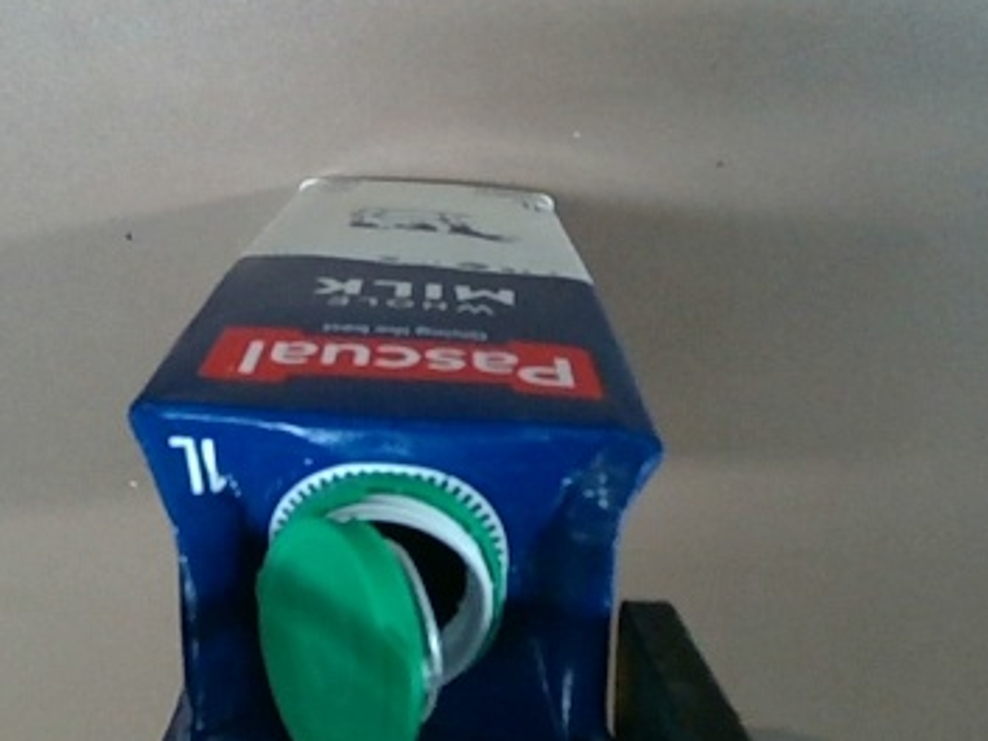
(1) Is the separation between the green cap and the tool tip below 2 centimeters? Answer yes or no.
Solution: no
